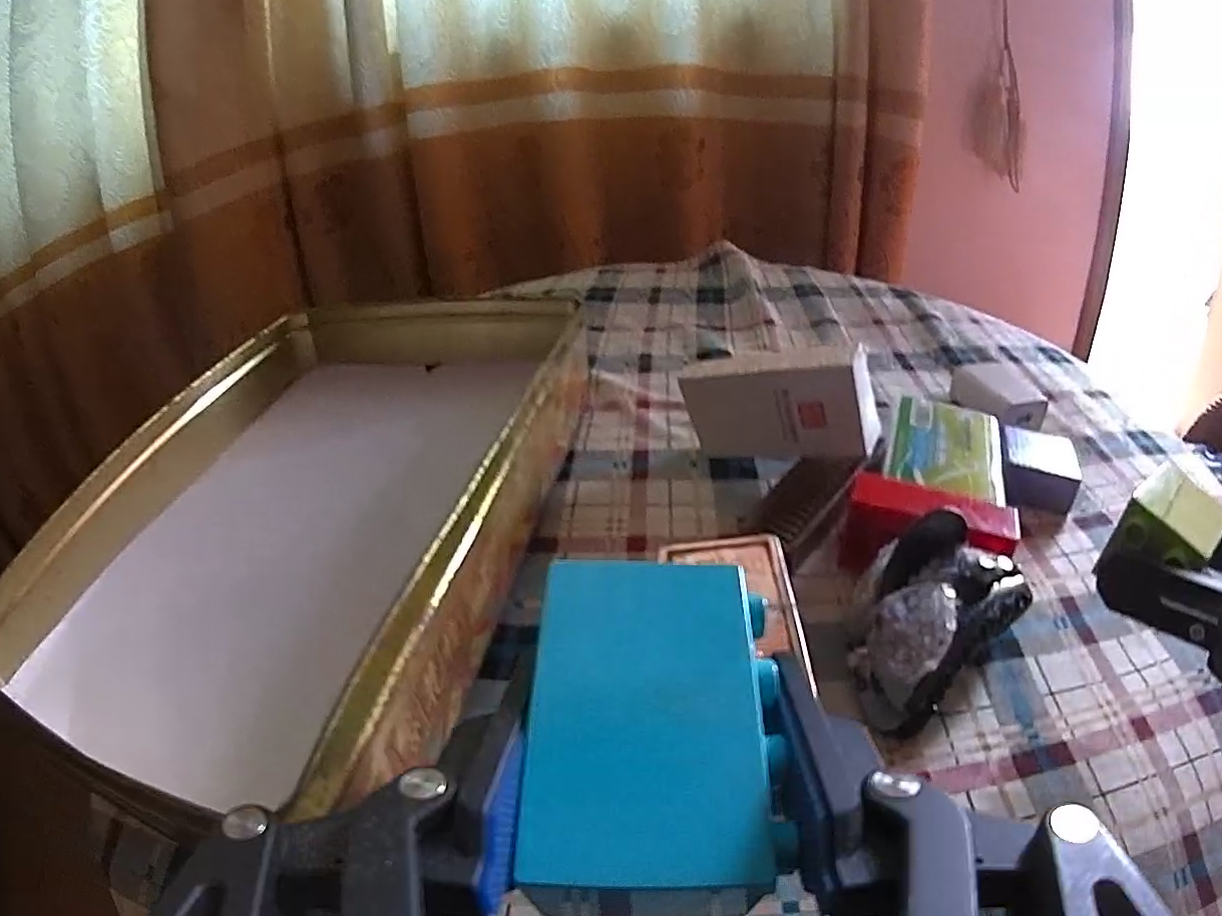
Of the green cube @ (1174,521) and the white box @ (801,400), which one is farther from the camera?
The white box is farther.
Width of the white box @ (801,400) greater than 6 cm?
No.
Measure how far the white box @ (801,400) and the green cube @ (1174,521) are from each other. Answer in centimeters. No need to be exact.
That's roughly 15 cm.
